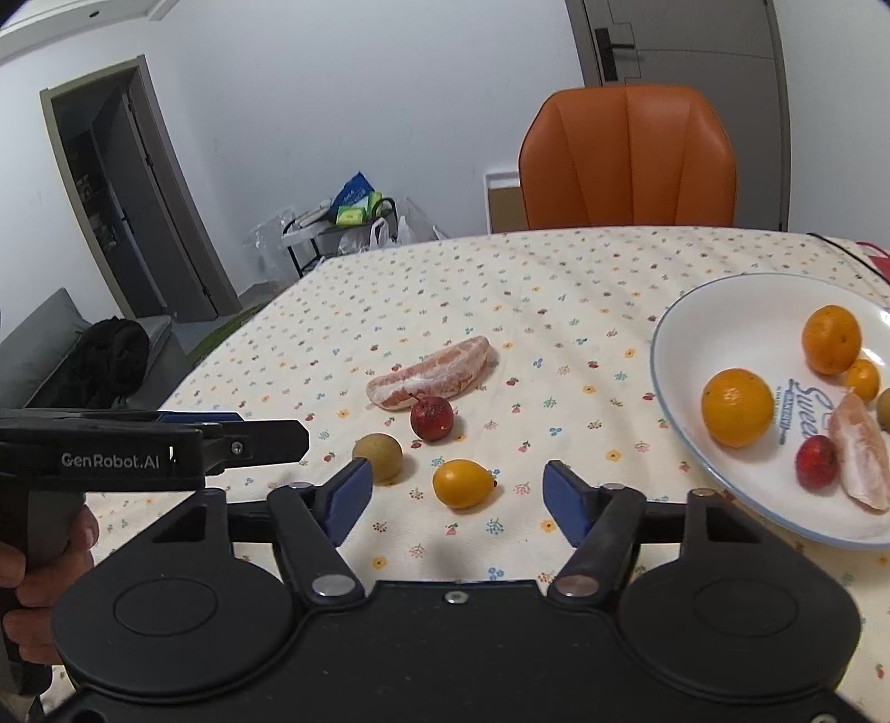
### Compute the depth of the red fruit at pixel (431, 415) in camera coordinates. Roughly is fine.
23cm

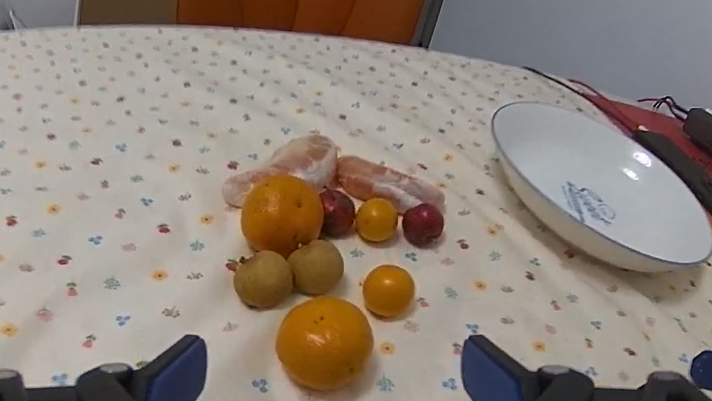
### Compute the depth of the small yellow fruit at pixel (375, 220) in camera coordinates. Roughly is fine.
29cm

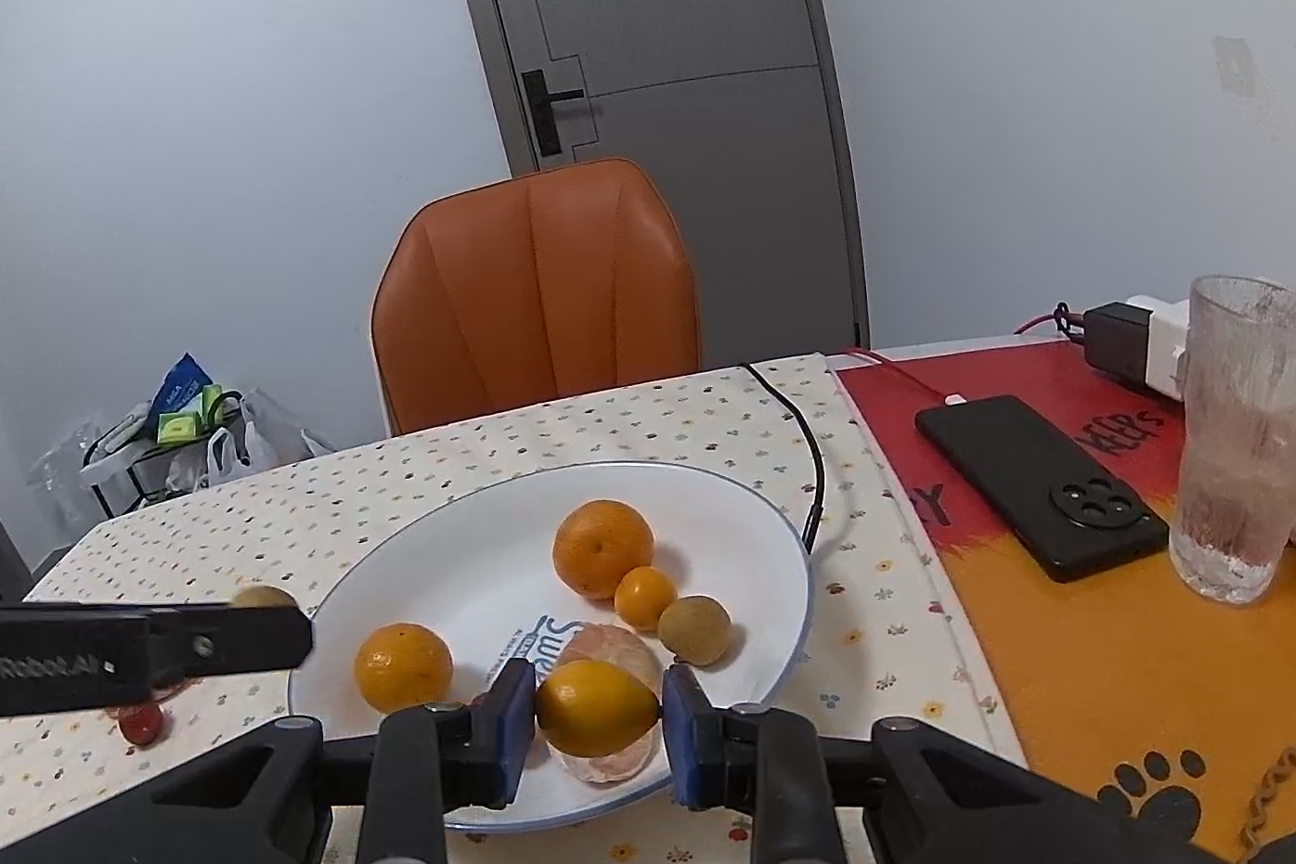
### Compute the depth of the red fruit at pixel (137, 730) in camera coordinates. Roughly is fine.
28cm

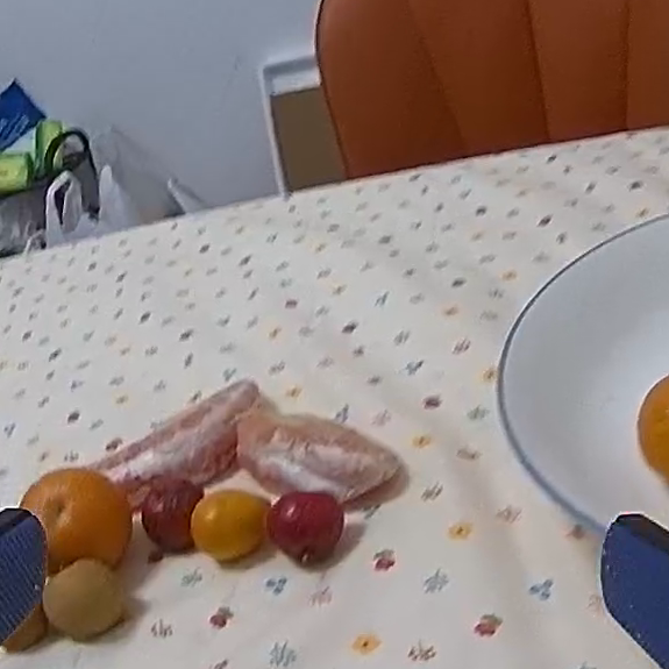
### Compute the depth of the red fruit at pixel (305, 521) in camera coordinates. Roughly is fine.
27cm

